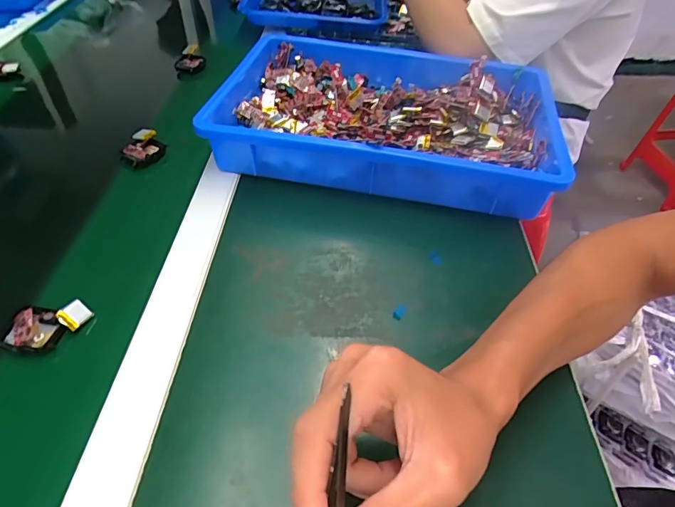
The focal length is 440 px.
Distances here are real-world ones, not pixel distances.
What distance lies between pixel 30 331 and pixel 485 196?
409mm

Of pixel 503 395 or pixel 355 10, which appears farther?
pixel 355 10

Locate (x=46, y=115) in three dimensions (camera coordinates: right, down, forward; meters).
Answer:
(-1.330, -0.633, 2.025)

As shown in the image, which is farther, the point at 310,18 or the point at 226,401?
the point at 310,18

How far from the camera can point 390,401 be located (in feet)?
0.682

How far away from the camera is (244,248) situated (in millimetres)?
419

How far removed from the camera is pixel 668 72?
7.287ft

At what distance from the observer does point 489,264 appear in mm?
419

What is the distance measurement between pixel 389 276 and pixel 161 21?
5.196 feet

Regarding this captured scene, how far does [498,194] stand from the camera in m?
0.429

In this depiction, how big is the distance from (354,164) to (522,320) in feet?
0.716

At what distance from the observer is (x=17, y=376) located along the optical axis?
13.02 inches

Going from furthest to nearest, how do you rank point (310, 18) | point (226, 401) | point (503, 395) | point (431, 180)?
point (310, 18) > point (431, 180) > point (226, 401) > point (503, 395)

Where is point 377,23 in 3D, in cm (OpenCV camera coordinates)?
(6.6, -38.0, 73.1)

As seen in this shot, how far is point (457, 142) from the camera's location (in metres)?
0.508

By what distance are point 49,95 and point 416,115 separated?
213.2 centimetres

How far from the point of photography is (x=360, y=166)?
1.438ft

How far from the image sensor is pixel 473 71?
21.90 inches

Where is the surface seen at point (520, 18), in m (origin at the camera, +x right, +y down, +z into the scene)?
(0.243, -0.312, 0.589)

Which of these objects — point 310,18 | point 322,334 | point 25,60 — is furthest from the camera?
point 25,60

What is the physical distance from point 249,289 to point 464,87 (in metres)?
0.362

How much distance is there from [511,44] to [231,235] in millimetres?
491

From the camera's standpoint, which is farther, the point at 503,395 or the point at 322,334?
the point at 322,334
